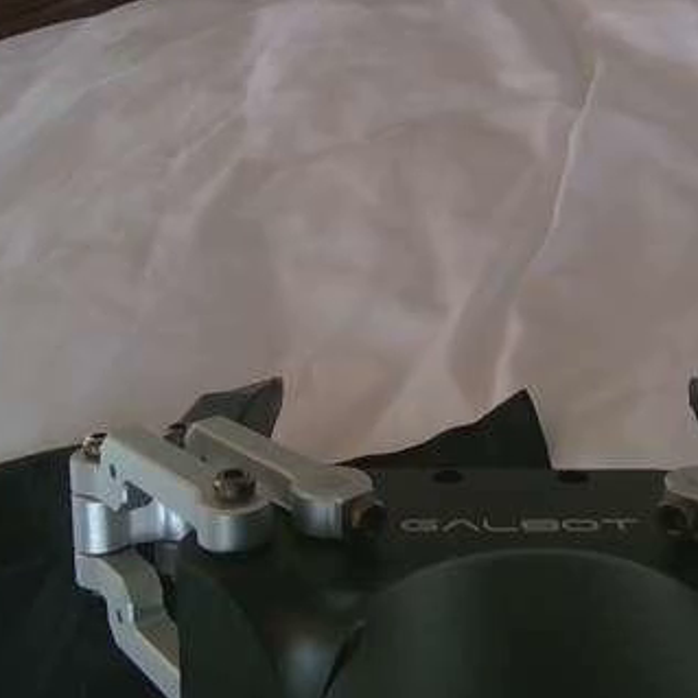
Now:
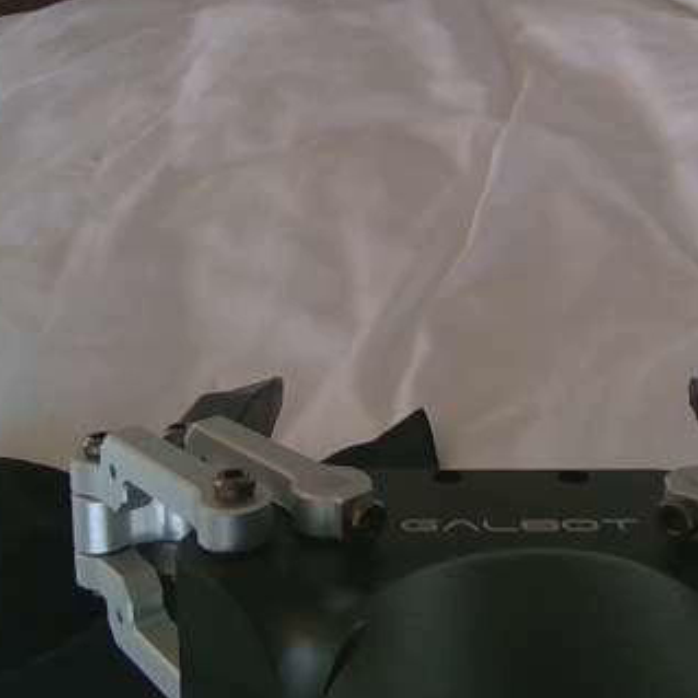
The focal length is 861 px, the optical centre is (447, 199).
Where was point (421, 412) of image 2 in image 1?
[524, 393]
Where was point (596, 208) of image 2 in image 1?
[680, 192]
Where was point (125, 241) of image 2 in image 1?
[208, 233]
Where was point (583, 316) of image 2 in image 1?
[677, 297]
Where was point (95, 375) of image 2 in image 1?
[188, 362]
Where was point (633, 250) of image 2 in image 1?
out of view
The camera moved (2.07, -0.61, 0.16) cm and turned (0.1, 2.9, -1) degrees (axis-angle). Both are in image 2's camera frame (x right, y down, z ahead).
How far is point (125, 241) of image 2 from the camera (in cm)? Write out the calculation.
Same point in image 1: (208, 233)
Lens distortion: small
With the camera's turn undone = (208, 233) rotated by (-0.1, -2.9, 1) degrees = (160, 230)
Disparity in x = 160 - 125 = 35 px
Pixels from centre = 160 - 447 = -287 px
Depth = (focal length * move right - pixels from centre * move ahead) / disparity = (861 * 2.07 - (-287) * 0.16) / 35 = (1782.27 - (-45.92)) / 35 = 1828.19 / 35 = 52.2 cm
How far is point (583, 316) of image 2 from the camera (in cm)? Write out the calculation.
Same point in image 1: (677, 297)
Lens distortion: small
With the camera's turn undone = (677, 297) rotated by (-0.1, -2.9, 1) degrees = (629, 301)
Disparity in x = 629 - 583 = 46 px
Pixels from centre = 629 - 447 = 182 px
Depth = (focal length * move right - pixels from centre * move ahead) / disparity = (861 * 2.07 - 182 * 0.16) / 46 = (1782.27 - 29.12) / 46 = 1753.15 / 46 = 38.1 cm
